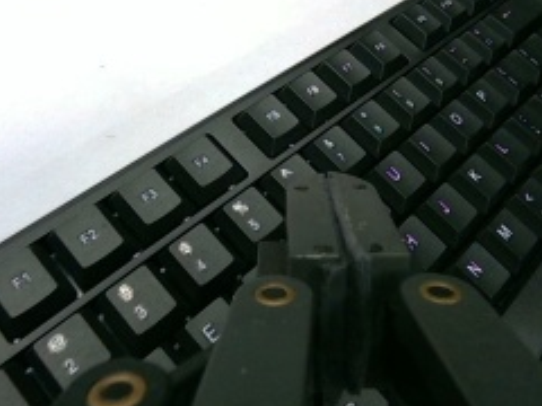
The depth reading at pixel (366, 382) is 8 centimeters.
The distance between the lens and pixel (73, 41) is 19 centimeters.
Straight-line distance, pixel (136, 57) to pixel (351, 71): 8 centimeters.
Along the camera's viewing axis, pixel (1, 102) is 17 centimeters out.
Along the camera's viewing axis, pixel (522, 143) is 17 centimeters out.
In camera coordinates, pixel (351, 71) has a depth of 17 centimeters.
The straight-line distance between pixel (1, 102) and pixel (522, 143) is 18 centimeters.
